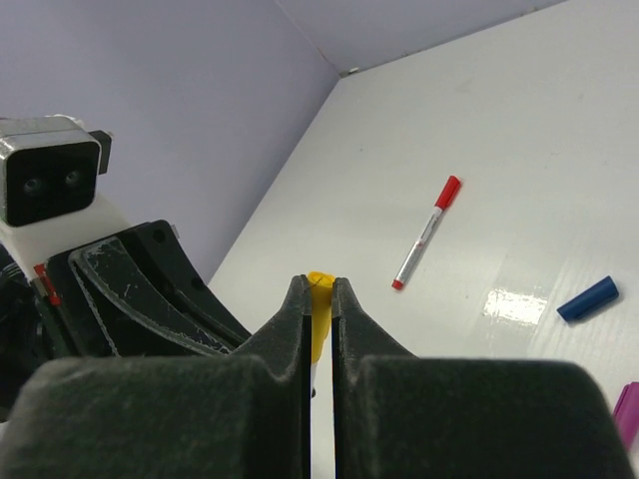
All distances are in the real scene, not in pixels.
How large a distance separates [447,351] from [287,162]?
22.75 inches

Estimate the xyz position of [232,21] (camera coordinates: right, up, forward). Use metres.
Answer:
(-0.179, 0.425, 0.739)

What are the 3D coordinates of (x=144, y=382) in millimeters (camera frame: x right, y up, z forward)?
(-16, -12, 34)

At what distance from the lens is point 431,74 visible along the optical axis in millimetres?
606

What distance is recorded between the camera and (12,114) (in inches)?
22.62

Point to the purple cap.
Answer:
(627, 409)

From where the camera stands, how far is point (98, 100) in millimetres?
634

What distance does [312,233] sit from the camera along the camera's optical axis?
588 mm

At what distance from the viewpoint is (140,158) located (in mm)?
682

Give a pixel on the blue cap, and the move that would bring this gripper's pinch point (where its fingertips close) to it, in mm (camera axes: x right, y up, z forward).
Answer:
(588, 299), offset (185, -23, 122)

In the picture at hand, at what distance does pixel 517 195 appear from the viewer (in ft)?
1.22

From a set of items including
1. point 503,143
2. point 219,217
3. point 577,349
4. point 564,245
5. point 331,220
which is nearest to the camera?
point 577,349

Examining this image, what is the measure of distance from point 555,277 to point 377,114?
43.5 cm

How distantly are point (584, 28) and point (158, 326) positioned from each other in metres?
0.53

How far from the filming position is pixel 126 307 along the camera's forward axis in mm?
175

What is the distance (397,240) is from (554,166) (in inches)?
6.81

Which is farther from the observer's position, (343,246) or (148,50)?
(148,50)

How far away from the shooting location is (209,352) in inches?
6.97

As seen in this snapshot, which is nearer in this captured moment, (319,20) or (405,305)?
(405,305)
